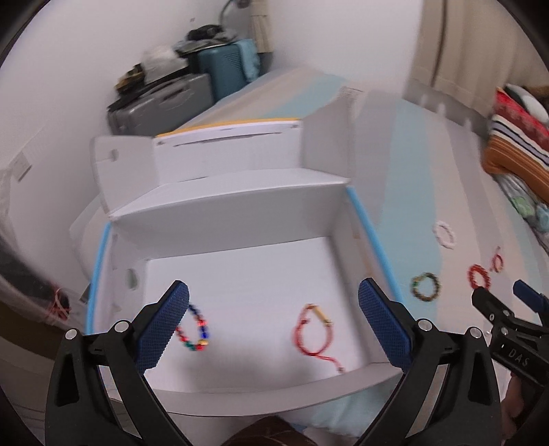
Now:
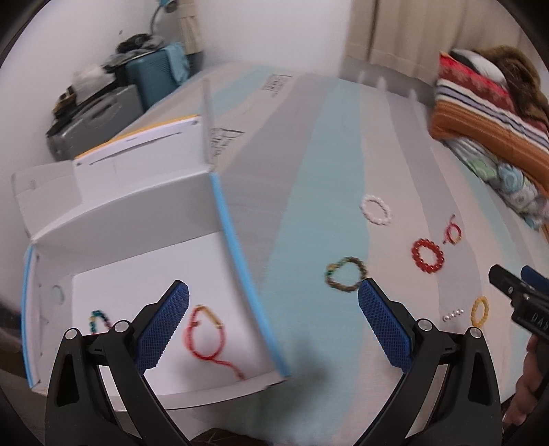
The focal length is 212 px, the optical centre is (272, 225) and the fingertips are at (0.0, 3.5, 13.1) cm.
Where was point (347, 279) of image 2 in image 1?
[426, 291]
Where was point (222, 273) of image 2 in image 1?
[329, 275]
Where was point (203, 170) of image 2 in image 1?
[339, 181]
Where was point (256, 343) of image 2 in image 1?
[359, 341]
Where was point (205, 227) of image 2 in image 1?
[315, 231]
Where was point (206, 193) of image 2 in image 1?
[335, 202]
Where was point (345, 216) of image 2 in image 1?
[423, 237]
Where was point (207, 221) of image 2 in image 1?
[320, 226]
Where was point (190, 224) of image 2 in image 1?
[299, 227]
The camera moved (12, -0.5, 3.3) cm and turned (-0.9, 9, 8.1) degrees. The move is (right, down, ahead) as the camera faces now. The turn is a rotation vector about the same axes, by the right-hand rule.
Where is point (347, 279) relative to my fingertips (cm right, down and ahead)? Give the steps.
In image 1: (426, 291)
Lens distortion: too large to triangulate
Estimated depth ≈ 28.7 cm
Right of the camera ≈ 10.8 cm
Down from the camera ≈ 7.7 cm
Offset = (right, down, depth) - fingertips = (10.8, 7.7, 28.7) - (0.0, 3.5, 13.1) = (10.8, 4.2, 15.6) cm
If I closed now, would that point be between the fingertips? no
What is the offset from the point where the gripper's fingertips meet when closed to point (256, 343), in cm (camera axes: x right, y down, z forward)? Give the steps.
In image 1: (359, 341)
Lens distortion: too large to triangulate
Estimated depth ≈ 23.3 cm
Right of the camera ≈ -2.0 cm
Down from the camera ≈ 14.6 cm
Offset = (right, down, depth) - fingertips = (-2.0, 14.6, 23.3) - (0.0, 3.5, 13.1) = (-2.0, 11.1, 10.2) cm
If I closed now, would that point be between the fingertips? no
